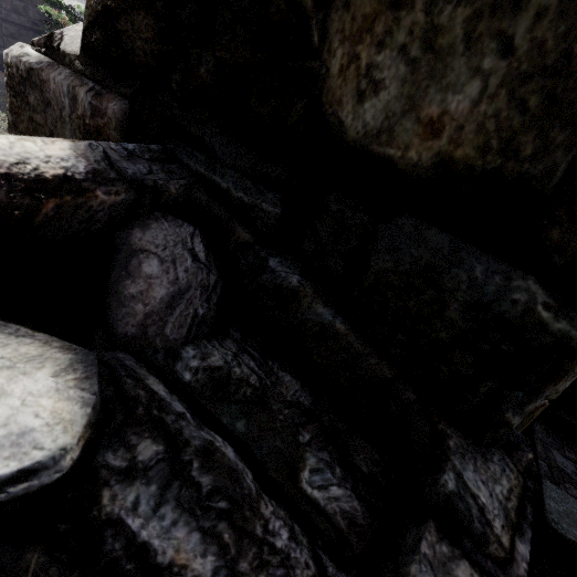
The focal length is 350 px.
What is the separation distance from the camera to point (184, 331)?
86cm

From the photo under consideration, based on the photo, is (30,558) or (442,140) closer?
(30,558)

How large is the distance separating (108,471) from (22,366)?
0.22 meters

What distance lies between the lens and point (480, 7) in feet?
1.96

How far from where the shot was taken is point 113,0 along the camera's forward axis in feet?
3.60

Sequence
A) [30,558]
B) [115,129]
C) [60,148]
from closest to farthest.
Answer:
[30,558]
[60,148]
[115,129]

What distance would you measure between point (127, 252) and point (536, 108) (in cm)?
85

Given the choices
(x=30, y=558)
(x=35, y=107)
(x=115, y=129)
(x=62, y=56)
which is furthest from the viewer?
(x=35, y=107)

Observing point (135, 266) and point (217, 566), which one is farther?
point (135, 266)

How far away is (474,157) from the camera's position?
0.65 m

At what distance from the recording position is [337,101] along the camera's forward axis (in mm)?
748

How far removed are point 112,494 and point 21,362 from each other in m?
0.25

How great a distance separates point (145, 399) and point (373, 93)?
2.49ft

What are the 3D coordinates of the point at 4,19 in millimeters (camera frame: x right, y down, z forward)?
(-12129, -11477, 15654)

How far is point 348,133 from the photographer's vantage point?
754mm

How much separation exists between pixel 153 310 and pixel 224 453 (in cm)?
35

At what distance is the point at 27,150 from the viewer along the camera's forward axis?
0.75 m

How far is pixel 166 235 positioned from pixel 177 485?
22.3 inches

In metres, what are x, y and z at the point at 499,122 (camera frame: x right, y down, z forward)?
(0.37, -0.29, 0.62)

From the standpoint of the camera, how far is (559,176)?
616 millimetres

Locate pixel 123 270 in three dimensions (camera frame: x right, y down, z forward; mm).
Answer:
(-380, -41, 817)

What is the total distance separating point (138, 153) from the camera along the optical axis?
37.9 inches

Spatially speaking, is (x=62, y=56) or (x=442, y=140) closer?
(x=442, y=140)
